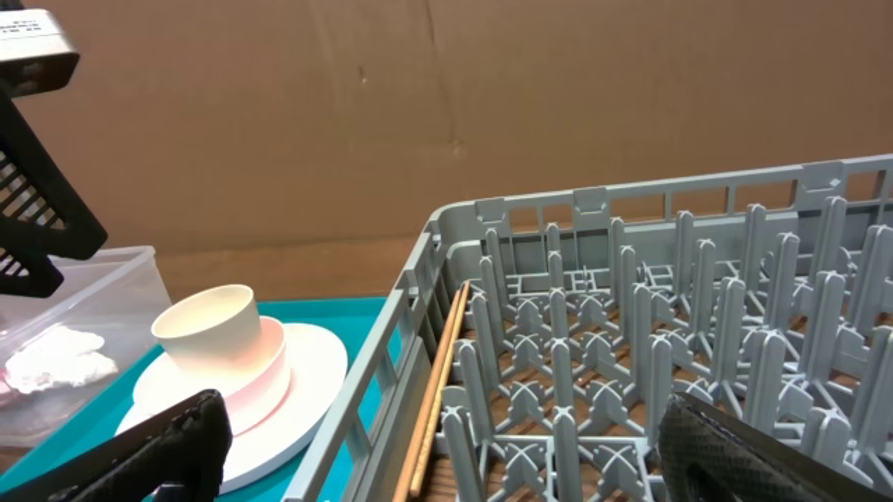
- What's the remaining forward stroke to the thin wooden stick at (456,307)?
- 29.4 cm.
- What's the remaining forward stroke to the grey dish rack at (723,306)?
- 17.1 cm.
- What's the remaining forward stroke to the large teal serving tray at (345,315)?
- 34.6 cm.
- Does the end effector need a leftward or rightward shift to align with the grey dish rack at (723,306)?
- Right.
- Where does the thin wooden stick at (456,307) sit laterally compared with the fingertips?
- Right 1.1 cm.
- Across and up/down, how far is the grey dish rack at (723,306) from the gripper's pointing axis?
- Right 17.5 cm, down 7.8 cm.
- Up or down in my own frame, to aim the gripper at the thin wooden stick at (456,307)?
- Down.
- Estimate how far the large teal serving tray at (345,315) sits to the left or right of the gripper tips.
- Left 10.8 cm.
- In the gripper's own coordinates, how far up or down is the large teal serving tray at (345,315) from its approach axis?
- Down 20.0 cm.
